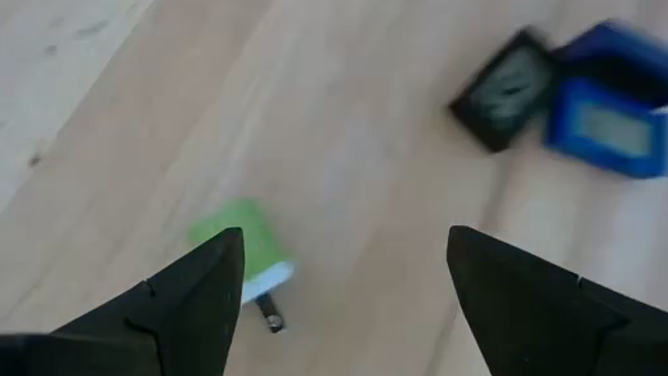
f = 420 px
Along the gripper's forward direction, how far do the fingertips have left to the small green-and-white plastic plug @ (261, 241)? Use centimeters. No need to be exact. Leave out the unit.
3
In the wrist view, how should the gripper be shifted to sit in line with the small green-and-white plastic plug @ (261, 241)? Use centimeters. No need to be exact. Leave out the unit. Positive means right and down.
(-3, +2)
